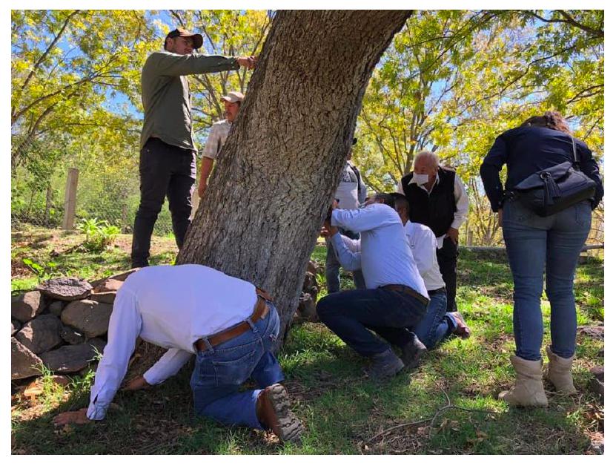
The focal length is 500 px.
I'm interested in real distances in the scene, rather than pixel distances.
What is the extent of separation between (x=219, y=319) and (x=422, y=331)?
2162mm

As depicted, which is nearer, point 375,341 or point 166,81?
point 375,341

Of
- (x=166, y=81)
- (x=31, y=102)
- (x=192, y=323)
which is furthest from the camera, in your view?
(x=31, y=102)

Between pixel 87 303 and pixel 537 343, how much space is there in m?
3.19

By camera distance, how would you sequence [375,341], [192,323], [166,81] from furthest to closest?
[166,81] → [375,341] → [192,323]

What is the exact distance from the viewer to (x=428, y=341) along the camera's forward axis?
4199mm

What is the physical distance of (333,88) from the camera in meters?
3.22

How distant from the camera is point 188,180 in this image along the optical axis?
14.8 ft

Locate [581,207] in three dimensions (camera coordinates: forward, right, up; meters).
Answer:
(3.25, 1.77, 0.17)

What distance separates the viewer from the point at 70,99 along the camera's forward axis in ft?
30.9

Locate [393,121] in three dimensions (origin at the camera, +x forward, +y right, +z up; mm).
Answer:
(14352, 2465, 3199)

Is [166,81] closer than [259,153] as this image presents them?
No

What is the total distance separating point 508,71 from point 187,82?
7234 mm

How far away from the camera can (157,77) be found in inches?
167

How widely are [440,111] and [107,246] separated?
34.3 ft

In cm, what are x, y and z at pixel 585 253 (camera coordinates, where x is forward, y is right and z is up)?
(1132, 629, -46)

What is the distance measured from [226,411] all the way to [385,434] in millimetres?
918

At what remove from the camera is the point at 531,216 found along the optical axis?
126 inches

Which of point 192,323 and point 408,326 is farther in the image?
point 408,326

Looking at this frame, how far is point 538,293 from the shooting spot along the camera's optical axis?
10.6ft

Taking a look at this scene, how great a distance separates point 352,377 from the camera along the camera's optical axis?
11.8 feet

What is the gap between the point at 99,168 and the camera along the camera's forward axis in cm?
1520

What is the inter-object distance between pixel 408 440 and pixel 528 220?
156 cm
